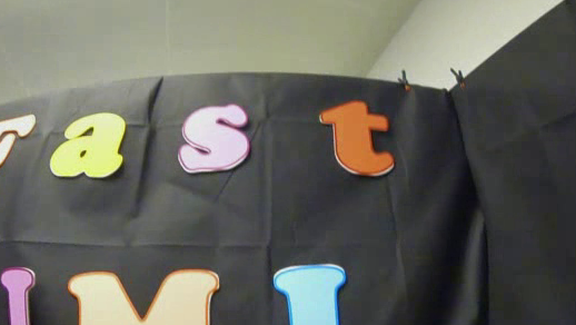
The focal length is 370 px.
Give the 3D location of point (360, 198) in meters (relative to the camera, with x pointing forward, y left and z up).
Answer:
(0.822, -0.170, -0.092)

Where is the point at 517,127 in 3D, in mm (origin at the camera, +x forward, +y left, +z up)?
(729, -533, 137)

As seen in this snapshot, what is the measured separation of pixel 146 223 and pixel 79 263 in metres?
0.178

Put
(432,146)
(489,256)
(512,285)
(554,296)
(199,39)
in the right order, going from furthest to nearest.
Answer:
(199,39), (432,146), (489,256), (512,285), (554,296)

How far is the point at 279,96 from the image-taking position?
0.889 meters

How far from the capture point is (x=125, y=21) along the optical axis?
910 millimetres

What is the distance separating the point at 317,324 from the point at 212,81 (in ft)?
2.319

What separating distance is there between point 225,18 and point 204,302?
2.933 ft

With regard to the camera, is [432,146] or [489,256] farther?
[432,146]

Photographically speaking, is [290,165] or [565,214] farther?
[290,165]

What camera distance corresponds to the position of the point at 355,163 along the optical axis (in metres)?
0.847

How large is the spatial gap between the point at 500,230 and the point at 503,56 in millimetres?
512

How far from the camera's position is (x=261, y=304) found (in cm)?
67.2

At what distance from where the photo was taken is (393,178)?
33.81 inches

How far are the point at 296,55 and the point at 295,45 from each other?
49mm

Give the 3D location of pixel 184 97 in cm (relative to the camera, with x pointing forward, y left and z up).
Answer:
(86.7, 25.4, 19.8)

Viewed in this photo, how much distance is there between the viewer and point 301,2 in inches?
39.67

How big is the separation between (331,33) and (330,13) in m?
0.090

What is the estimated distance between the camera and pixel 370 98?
935mm

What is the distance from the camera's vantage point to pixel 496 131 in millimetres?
796

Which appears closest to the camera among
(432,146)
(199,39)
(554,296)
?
(554,296)

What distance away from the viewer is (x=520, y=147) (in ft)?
2.345

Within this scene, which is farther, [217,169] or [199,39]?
[199,39]
